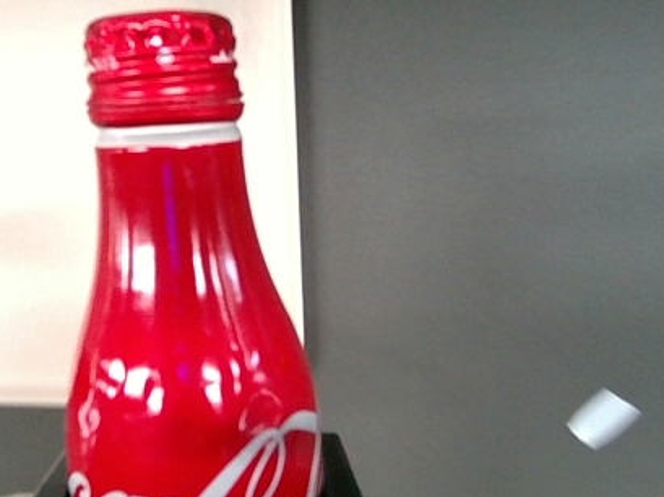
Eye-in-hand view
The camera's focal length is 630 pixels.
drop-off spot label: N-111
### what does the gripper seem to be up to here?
probably holding or reaching for something

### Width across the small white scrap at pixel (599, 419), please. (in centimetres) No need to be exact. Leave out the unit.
3

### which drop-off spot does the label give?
the label says N-111.

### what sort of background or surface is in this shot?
a plain dark grey surface

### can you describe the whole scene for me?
a shiny red bottle with a red screw cap and white swirly lettering fills the left side of the view. behind it there's a pale cream panel next to a plain dark grey area. a small white piece sits toward the lower right, and dark bits that may be gripper parts poke out at the bottom.

